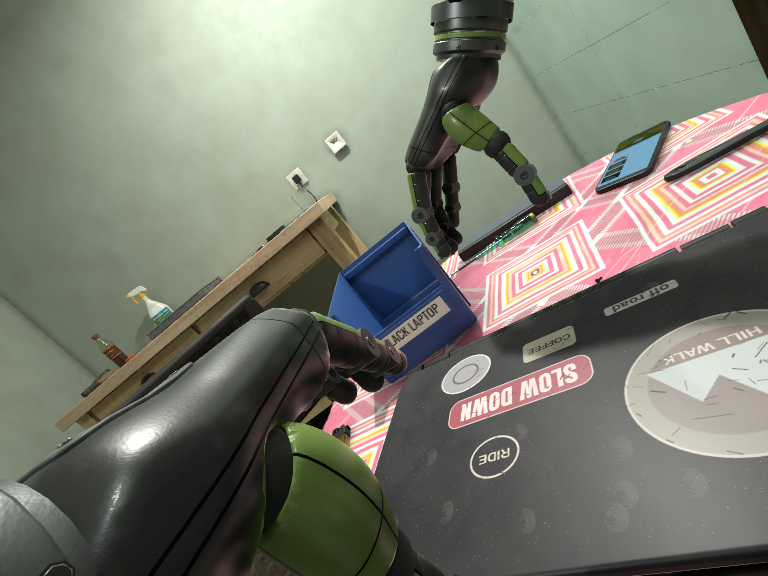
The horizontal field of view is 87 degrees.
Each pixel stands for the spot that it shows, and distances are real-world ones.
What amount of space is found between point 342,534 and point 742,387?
211mm

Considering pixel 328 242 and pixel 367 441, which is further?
pixel 328 242

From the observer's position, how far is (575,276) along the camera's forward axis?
44.5 centimetres

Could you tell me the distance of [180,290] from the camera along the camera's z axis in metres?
2.23

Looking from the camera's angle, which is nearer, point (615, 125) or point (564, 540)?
point (564, 540)

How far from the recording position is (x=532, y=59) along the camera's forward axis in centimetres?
187.3

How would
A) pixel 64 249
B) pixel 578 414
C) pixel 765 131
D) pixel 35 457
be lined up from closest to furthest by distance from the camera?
1. pixel 578 414
2. pixel 765 131
3. pixel 35 457
4. pixel 64 249

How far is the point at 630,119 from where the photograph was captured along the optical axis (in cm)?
155.8

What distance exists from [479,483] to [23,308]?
283.1 cm

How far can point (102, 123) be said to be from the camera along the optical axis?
77.76 inches

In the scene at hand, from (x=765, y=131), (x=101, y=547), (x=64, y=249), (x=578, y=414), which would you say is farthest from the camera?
(x=64, y=249)

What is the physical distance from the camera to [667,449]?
0.20 m

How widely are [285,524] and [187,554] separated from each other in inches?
1.04

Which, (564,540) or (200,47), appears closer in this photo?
(564,540)

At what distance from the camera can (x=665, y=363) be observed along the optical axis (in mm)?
235

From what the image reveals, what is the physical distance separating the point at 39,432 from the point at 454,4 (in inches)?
98.33

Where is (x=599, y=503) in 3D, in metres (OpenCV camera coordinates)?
(0.106, 0.106, 0.198)

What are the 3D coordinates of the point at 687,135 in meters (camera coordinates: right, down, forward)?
(0.400, -0.201, 0.532)

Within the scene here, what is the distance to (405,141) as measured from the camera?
2.06 meters

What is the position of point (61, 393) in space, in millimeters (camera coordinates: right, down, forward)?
(-1696, 555, 2122)

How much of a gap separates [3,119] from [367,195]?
1.79 meters

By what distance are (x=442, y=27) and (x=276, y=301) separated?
6.799ft

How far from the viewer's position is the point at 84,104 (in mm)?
1948
